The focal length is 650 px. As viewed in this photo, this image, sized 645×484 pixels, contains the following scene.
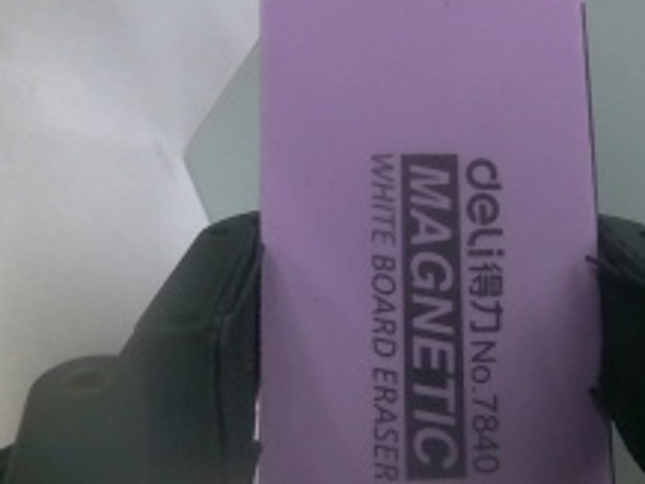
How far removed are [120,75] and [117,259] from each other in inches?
3.93

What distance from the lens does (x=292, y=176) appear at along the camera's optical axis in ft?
0.277

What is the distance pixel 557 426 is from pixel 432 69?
4.8 centimetres

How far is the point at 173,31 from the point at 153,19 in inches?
0.47

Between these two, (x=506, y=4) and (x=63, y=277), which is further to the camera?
(x=63, y=277)

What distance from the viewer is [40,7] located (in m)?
0.309

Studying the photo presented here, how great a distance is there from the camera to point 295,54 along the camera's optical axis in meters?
0.085

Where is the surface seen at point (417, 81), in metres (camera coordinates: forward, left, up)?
(0.083, -0.013, 0.021)

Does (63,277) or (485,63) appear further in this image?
(63,277)

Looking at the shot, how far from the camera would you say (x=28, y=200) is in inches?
9.67

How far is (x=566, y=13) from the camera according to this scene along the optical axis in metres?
0.082

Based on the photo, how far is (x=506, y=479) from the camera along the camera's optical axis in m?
0.079

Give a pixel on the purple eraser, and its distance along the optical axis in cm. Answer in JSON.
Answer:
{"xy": [429, 236], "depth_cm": 8.1}

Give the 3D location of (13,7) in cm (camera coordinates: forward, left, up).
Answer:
(30.5, 14.2, 10.9)

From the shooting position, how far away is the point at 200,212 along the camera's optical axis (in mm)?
262

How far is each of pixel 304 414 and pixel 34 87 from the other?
24.5 centimetres

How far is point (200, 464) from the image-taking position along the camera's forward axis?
0.236ft

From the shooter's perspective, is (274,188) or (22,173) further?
(22,173)
